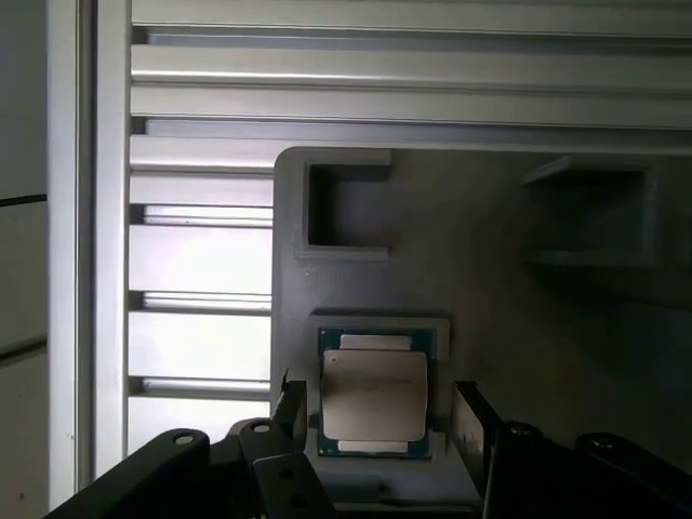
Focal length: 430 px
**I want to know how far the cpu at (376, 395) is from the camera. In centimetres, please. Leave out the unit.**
17.2

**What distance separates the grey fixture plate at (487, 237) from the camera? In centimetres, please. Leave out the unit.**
18.3

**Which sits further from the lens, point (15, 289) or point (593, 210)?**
point (15, 289)

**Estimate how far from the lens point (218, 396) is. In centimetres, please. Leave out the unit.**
19.6

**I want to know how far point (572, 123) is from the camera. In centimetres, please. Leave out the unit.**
18.8

